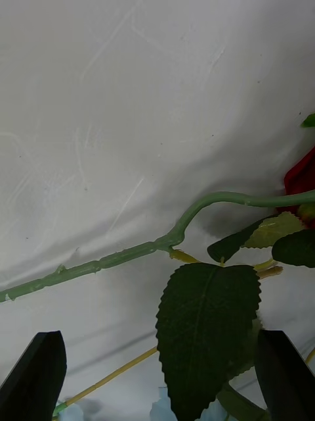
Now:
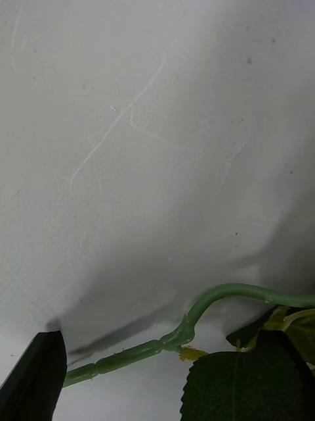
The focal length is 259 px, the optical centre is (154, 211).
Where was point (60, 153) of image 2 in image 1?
[74, 50]
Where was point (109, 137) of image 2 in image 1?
[114, 39]
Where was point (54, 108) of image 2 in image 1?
[71, 8]
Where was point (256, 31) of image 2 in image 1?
out of view
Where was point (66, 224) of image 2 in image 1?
[76, 116]
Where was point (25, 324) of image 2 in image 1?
[38, 209]
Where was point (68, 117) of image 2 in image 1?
[82, 17]
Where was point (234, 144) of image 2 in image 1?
[214, 52]
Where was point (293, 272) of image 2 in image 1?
[258, 174]
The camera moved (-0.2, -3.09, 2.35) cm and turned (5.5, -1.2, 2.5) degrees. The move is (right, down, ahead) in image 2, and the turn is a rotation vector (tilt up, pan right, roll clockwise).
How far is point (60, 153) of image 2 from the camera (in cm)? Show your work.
Match in image 1: (74, 50)
Lens distortion: small
With the camera's turn undone = (74, 50) rotated by (-5.5, 1.2, -2.5) degrees = (78, 87)
Parallax in y = 87 − 153 = -66 px
Pixels from centre = 87 − 211 = -124 px
Depth = (focal length × move down − pixels from centre × move ahead) / parallax = (259 × (-3.09) − (-124) × 2.35) / (-66) = (-800.31 − (-291.4)) / (-66) = -508.91 / (-66) = 7.7 cm
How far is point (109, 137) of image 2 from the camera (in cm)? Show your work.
Match in image 1: (114, 39)
Lens distortion: small
With the camera's turn undone = (114, 39) rotated by (-5.5, 1.2, -2.5) degrees = (115, 75)
Parallax in y = 75 − 137 = -62 px
Pixels from centre = 75 − 211 = -136 px
Depth = (focal length × move down − pixels from centre × move ahead) / parallax = (259 × (-3.09) − (-136) × 2.35) / (-62) = (-800.31 − (-319.6)) / (-62) = -480.71 / (-62) = 7.8 cm
